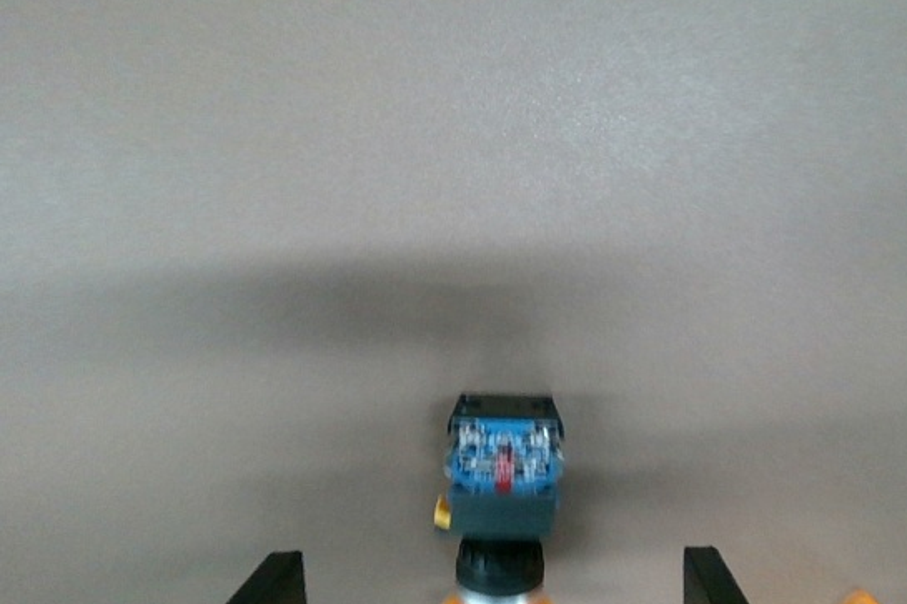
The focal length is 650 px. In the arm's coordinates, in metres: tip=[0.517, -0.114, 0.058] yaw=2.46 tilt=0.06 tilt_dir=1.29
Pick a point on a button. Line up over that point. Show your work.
Button: at (501, 496)
Going straight down, the gripper lands at: (497, 497)
Gap right in the picture: about 0.001 m
Gap up in the picture: about 0.000 m
Picture right, in the arm's axes = (cos(yaw), sin(yaw)) = (cos(2.46), sin(2.46)) = (-0.777, 0.630)
Picture up, in the arm's axes = (-sin(yaw), cos(yaw)) = (-0.630, -0.777)
Move = gap right * picture right + gap up * picture up = 0.001 * (-0.777, 0.630) + 0.000 * (-0.630, -0.777) = (-0.001, 0.001) m
New position = tip + move = (0.517, -0.114) + (-0.001, 0.001) = (0.516, -0.113) m
Length of the move = sqrt((-0.001)^2 + 0.001^2) = 0.001 m
Lined up before moving (within 0.02 m)? 0.001 < 0.02, so yes
